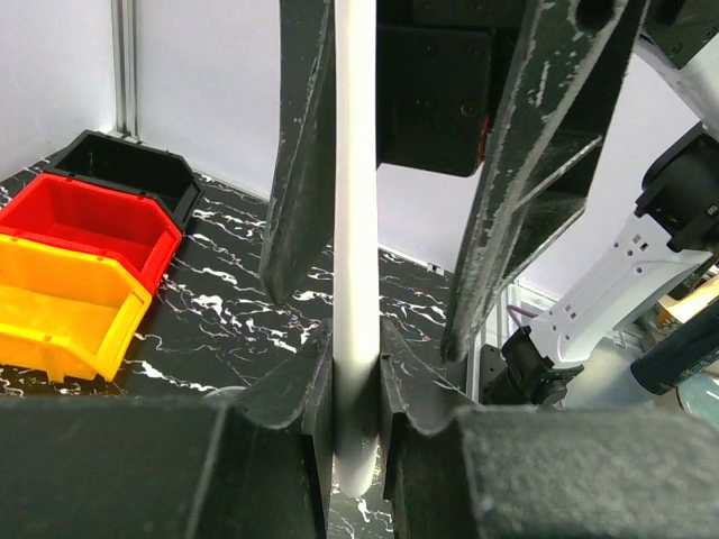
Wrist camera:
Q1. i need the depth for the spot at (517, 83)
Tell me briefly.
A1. Maybe 10.0 cm.

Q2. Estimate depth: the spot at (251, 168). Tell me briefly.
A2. Roughly 84.5 cm.

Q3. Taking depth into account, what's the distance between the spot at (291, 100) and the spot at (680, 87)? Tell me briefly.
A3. Straight line: 27.0 cm.

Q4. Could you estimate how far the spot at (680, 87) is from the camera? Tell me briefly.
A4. 26.8 cm, roughly.

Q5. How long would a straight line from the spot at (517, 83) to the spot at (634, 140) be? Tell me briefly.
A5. Estimated: 71.9 cm.

